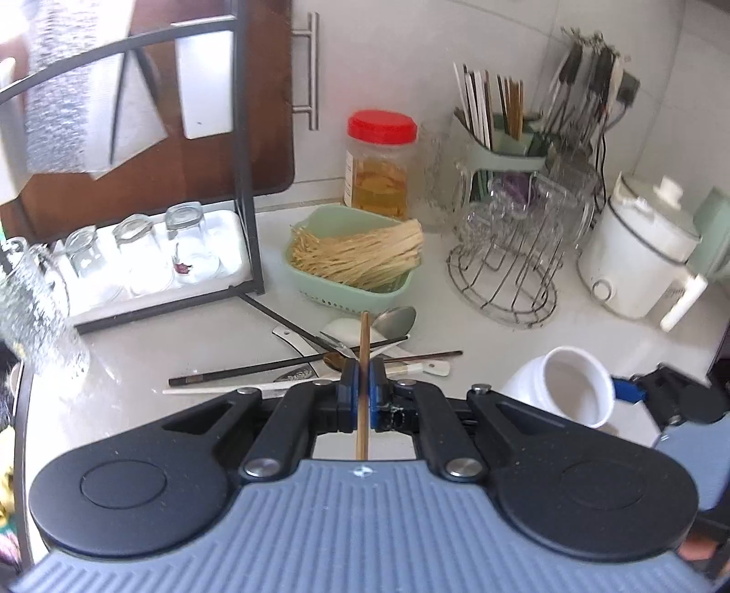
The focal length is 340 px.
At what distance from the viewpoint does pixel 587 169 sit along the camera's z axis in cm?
44.9

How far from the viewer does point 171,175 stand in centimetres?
33.6

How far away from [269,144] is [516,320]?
14.59 inches

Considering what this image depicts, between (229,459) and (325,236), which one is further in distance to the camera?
(325,236)

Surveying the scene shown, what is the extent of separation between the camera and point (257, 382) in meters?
0.308

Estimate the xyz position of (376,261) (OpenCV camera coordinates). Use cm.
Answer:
(1.3, -2.6, 35.6)

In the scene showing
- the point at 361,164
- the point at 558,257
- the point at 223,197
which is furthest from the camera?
the point at 558,257

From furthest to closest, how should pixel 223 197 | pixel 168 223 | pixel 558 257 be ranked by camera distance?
pixel 558 257 → pixel 223 197 → pixel 168 223

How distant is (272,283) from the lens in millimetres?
404

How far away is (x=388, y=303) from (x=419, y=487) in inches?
11.35

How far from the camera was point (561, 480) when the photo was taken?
0.163 feet

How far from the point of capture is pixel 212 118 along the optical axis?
0.247 meters

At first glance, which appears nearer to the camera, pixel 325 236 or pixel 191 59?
pixel 191 59

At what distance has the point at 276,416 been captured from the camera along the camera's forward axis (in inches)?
3.16

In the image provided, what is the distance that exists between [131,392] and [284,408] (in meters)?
0.293

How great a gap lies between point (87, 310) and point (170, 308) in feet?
0.378

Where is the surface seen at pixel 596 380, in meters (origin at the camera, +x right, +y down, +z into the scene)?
(0.178, 0.072, 0.211)

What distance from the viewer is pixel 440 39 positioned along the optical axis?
39.8cm

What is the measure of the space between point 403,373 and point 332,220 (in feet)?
0.677

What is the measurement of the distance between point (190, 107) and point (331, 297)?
0.754 ft

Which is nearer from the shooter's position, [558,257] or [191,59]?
[191,59]

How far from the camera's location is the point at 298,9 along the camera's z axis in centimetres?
30.9

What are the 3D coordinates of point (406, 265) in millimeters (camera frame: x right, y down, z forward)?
(44, -21, 351)
